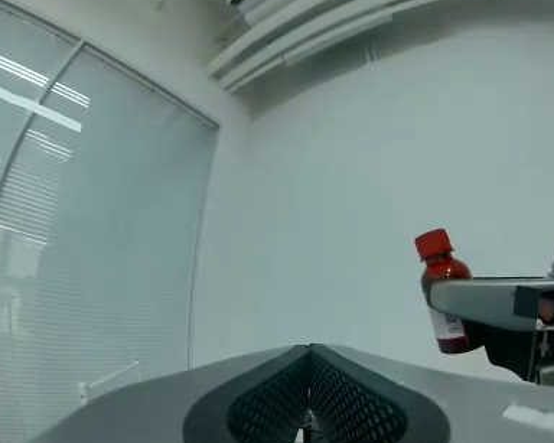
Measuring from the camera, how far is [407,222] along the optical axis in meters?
0.862

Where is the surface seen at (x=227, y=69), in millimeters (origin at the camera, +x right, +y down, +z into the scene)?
(-456, -1288, 1673)

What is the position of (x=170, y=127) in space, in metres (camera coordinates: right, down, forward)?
(-0.715, -0.621, 1.361)

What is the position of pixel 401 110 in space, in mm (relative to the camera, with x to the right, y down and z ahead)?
(678, -640, 1027)

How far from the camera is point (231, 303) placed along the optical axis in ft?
4.615

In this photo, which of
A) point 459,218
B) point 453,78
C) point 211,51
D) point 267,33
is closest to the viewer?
point 459,218

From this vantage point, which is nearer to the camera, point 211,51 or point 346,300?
point 346,300

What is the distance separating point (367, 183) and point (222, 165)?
1.080 metres

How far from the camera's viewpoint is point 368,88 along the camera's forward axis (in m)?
1.220

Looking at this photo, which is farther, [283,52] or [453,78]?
[283,52]

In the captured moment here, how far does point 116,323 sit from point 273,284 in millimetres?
867

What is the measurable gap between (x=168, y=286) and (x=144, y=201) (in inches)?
19.67

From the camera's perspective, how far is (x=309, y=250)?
1148 millimetres

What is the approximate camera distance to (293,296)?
1.125 metres

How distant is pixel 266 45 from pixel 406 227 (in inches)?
63.26

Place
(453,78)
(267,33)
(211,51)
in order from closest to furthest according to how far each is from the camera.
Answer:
(453,78), (267,33), (211,51)

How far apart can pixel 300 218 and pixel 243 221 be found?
19.52 inches

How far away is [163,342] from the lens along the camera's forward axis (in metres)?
1.090

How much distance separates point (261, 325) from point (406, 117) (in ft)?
4.713

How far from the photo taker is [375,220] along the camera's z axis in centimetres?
96.3

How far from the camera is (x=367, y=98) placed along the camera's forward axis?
1.203 metres

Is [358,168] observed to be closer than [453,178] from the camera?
No

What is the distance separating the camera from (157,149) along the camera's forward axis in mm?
1280
